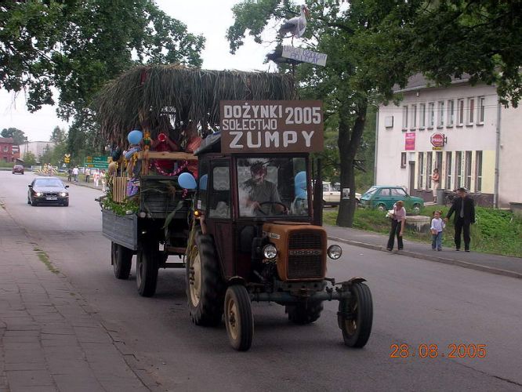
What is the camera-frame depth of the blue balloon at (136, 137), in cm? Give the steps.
Opposite edges: (127, 137), (142, 137)
True span across the line of sight ≈ 25.9 cm
Span in the image = 142 − 127 = 15 px
Focal length ≈ 770 px
Distance from the camera = focal length × true span / span in the image = 770 × 25.9 / 15 = 1329.5 cm
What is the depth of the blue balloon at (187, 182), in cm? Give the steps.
Opposite edges: (177, 181), (196, 181)
True span across the line of sight ≈ 27.0 cm
Span in the image = 196 − 177 = 19 px
Distance from the camera = focal length × true span / span in the image = 770 × 27.0 / 19 = 1094.2 cm
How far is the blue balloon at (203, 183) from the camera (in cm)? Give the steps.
Opposite edges: (204, 174), (203, 190)
True span across the line of sight ≈ 22.6 cm
Span in the image = √((204 − 203)² + (190 − 174)²) = 16 px
Distance from the camera = focal length × true span / span in the image = 770 × 22.6 / 16 = 1087.6 cm
